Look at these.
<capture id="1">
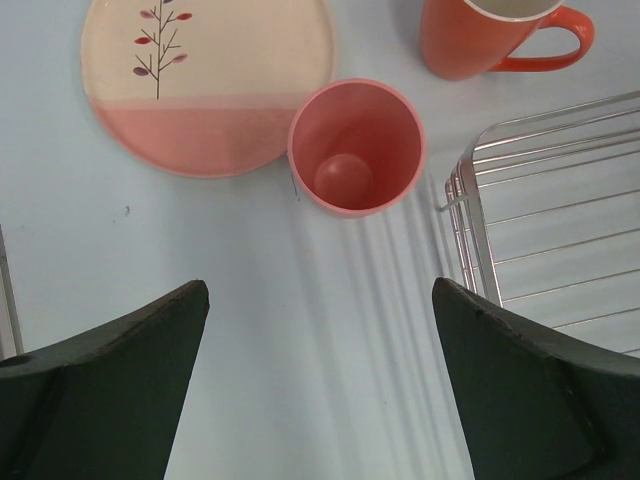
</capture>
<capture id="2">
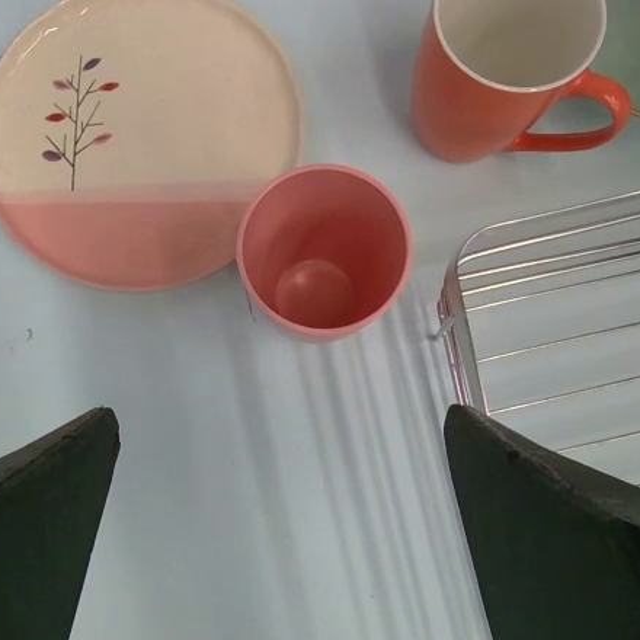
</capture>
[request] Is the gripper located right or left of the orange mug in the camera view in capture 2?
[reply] left
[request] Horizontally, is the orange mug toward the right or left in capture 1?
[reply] right
